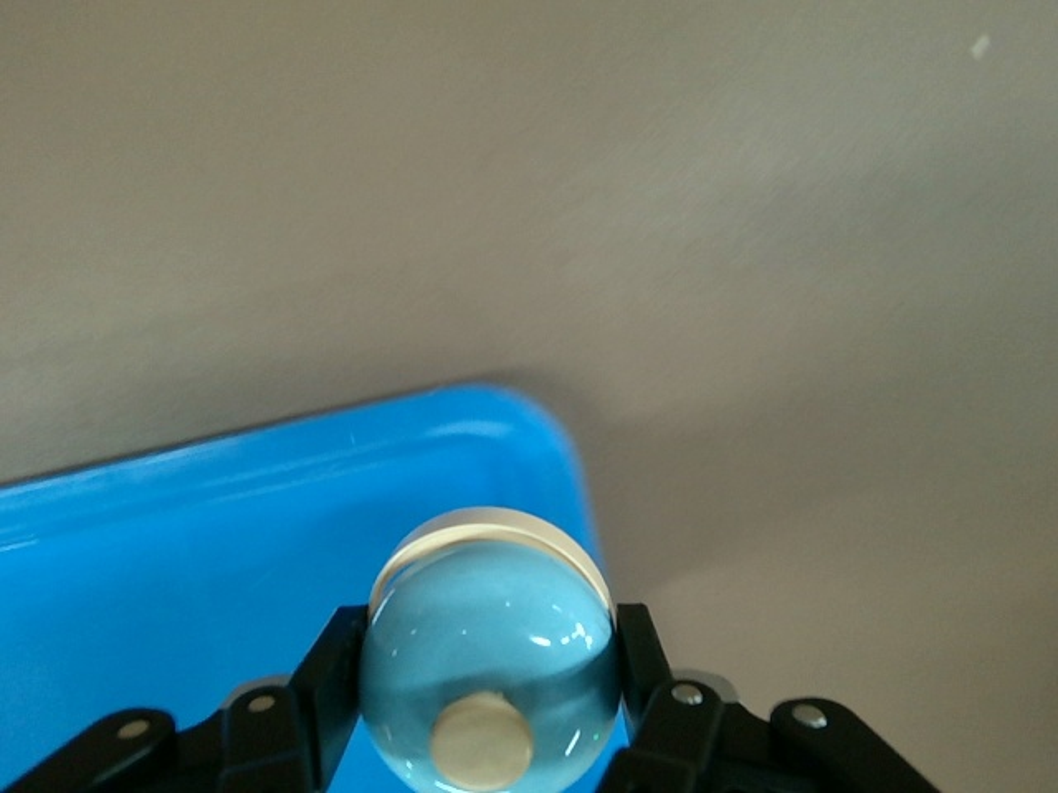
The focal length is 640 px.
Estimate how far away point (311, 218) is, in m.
0.224
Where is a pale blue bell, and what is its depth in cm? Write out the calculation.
Location: (488, 636)
Edge pixels: (362, 650), (617, 650)
Span in the image = 617 - 362 = 255 px
True span ≈ 5.2 cm
Distance from the camera = focal length * true span / span in the image = 640 * 5.2 / 255 = 13.1 cm
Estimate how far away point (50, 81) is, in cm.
21.4
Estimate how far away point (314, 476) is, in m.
0.230
